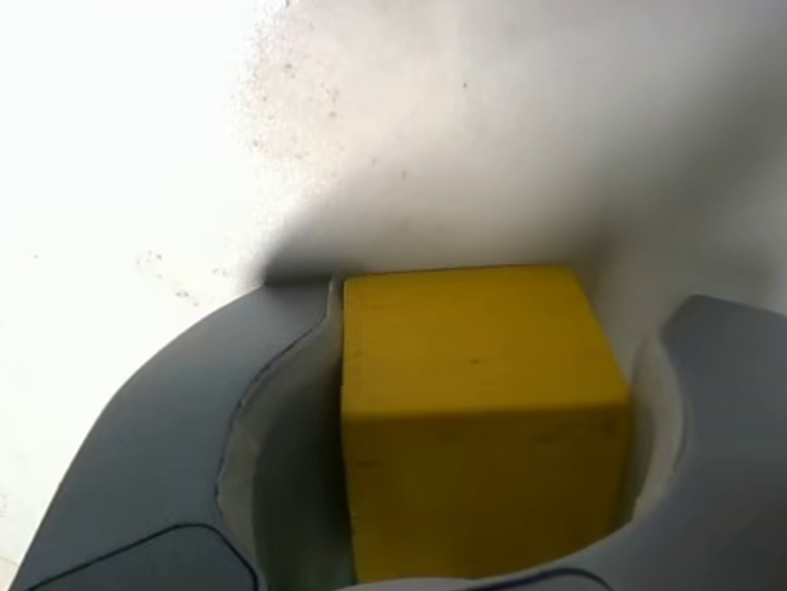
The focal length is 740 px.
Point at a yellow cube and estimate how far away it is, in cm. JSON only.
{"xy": [481, 422], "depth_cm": 10.0}
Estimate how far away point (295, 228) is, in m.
0.128
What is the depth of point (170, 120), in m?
0.118
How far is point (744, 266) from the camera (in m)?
0.131
